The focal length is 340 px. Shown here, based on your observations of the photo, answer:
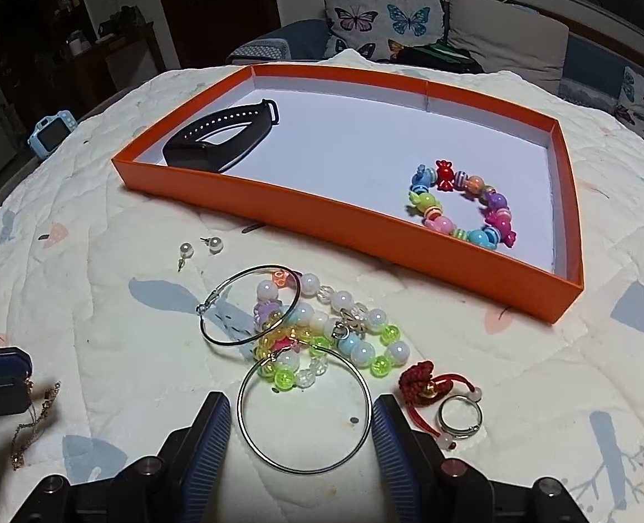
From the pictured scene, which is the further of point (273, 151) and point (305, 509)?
point (273, 151)

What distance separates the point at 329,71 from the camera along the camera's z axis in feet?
0.96

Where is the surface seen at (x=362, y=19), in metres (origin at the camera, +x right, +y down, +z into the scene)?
(0.216, -1.213, 1.378)

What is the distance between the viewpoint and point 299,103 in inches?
11.67

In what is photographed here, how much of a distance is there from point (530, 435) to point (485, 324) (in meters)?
0.05

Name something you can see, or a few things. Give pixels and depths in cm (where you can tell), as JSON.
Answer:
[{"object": "hoop", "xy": [304, 408]}, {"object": "orange tray", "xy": [342, 215], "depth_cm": 15.5}, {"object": "watch", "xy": [221, 139]}]

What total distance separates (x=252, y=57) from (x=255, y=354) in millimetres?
1385

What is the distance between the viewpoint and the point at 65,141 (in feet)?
1.22

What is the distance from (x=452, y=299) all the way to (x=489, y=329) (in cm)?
2.2

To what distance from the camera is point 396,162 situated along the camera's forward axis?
8.67 inches

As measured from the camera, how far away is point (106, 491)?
5.9cm

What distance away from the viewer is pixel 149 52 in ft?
6.79

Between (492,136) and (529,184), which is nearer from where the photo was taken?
(529,184)

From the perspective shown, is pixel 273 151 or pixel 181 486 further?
pixel 273 151

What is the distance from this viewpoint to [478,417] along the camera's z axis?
10.9 centimetres

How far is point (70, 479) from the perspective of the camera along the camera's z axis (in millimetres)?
94

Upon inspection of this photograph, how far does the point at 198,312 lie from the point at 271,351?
0.147 feet

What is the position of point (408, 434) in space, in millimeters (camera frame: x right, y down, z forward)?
(26, 49, 88)
